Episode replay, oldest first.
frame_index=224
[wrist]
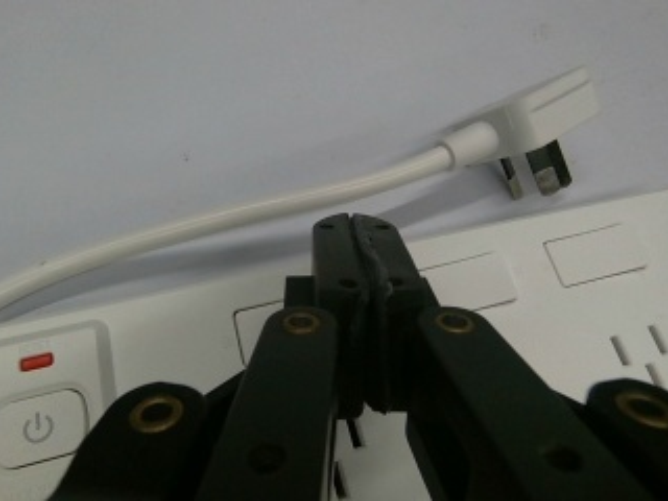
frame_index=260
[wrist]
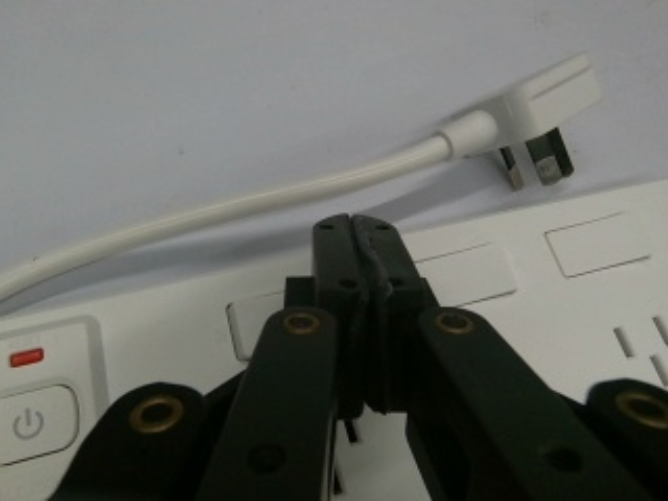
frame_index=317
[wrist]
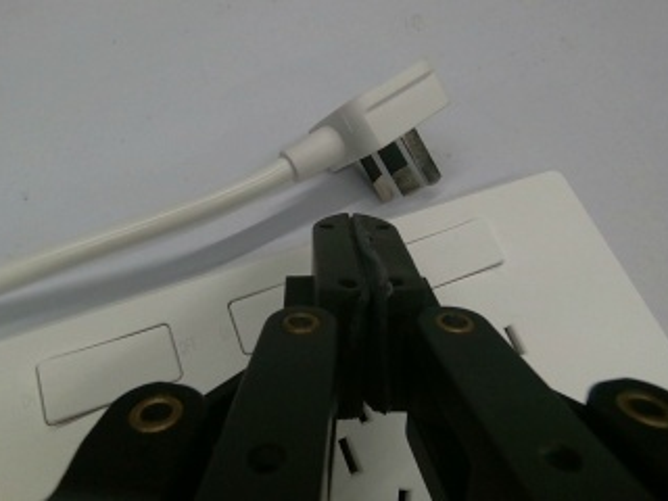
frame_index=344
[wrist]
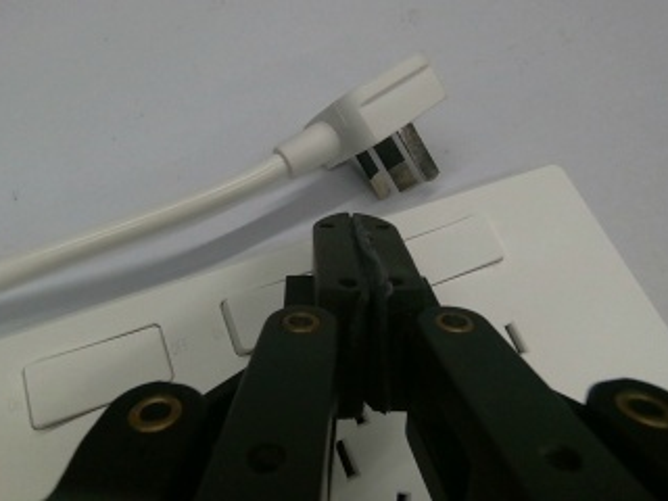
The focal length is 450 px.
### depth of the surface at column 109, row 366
9.7cm

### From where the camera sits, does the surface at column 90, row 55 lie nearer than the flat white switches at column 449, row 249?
Nope

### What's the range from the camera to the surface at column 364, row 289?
8.1cm

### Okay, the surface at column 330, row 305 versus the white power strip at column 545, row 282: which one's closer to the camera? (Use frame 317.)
The surface at column 330, row 305

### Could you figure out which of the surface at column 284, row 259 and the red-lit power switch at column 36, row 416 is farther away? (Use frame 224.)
The surface at column 284, row 259

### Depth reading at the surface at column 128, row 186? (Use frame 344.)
14.2cm

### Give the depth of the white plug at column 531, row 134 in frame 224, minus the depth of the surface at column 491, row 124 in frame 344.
-3.5cm

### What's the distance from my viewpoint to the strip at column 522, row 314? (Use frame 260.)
11.7cm

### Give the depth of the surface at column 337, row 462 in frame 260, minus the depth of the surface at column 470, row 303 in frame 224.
-2.1cm

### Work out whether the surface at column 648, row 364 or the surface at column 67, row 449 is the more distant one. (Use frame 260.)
The surface at column 648, row 364

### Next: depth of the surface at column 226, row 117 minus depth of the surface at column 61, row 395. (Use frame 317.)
6.4cm

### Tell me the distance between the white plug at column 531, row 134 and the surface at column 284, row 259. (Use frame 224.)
8.3cm

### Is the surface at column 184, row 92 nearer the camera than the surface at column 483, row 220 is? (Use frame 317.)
Nope

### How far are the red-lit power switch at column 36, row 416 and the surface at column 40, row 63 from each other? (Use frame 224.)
12.4cm

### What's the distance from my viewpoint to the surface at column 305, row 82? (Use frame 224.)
16.9cm

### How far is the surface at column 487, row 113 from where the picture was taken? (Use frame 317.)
17.6cm

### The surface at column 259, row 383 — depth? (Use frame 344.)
6.0cm

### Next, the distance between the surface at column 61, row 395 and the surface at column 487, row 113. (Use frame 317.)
16.6cm

